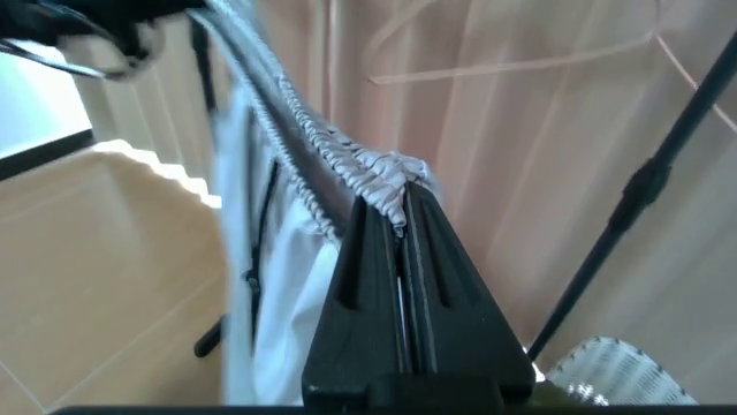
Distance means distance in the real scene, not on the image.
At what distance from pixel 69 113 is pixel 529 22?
1871 millimetres

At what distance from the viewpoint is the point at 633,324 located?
849 mm

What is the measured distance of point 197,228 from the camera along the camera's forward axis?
1407mm

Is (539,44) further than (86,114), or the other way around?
(86,114)

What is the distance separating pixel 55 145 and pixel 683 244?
2.24 metres

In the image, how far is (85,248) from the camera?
1311mm

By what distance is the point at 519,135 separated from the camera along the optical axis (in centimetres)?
73.6

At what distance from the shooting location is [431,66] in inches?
29.18

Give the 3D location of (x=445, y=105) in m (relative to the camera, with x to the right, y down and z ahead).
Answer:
(0.160, -0.212, 0.769)

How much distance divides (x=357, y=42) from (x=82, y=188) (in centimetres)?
144.2

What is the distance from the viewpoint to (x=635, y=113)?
2.028ft

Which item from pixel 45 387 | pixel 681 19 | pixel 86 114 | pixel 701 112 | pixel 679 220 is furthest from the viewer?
pixel 86 114

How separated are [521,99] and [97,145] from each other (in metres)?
1.85

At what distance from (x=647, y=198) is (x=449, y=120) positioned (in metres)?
0.42

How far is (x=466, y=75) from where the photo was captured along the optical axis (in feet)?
2.32

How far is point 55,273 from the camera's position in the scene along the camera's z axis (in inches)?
48.27

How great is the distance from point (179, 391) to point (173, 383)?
3.1 centimetres

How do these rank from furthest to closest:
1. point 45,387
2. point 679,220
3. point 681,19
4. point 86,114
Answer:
point 86,114, point 45,387, point 679,220, point 681,19

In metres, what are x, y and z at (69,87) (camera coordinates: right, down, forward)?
(-1.275, -0.515, 1.552)

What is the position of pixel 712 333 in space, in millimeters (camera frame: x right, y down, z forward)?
(727, 266, 774)

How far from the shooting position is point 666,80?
1.886 ft

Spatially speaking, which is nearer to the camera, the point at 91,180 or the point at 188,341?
the point at 188,341

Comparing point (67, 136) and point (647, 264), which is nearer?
point (647, 264)
